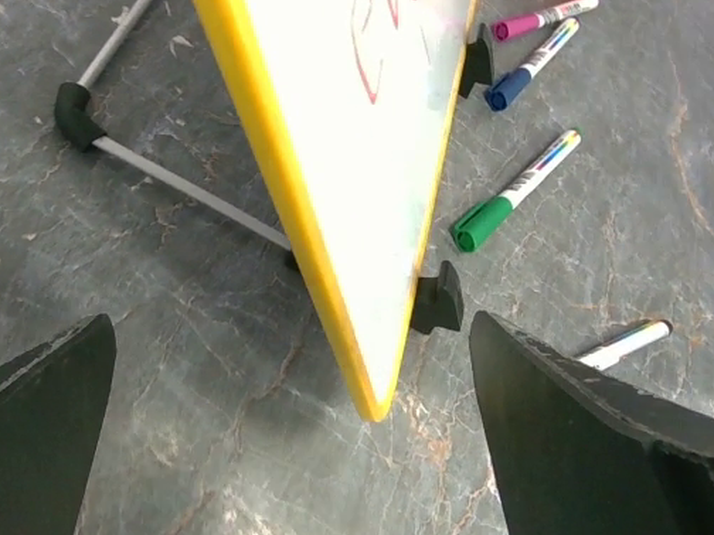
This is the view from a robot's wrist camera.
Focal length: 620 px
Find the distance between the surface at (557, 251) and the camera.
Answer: about 33.4 centimeters
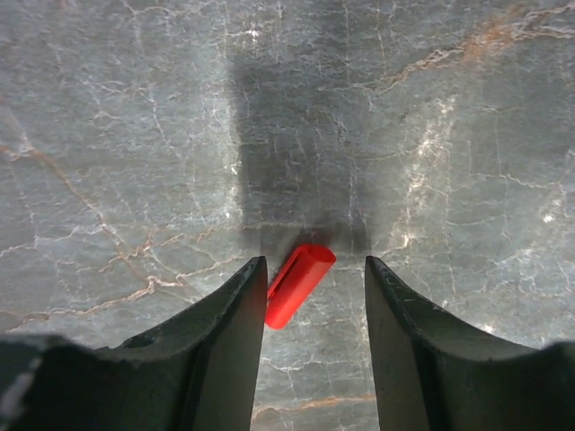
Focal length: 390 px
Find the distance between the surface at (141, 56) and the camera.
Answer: about 12.3 centimeters
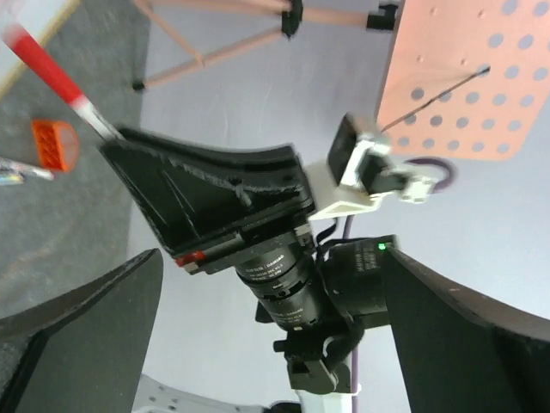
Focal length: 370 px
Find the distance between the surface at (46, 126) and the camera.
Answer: about 46.2 centimeters
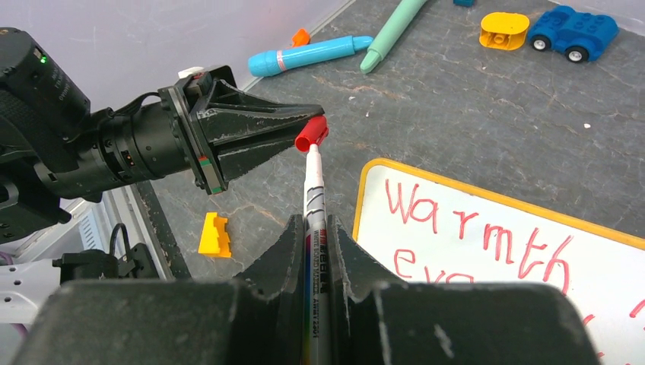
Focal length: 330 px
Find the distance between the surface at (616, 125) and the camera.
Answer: about 39.8 centimeters
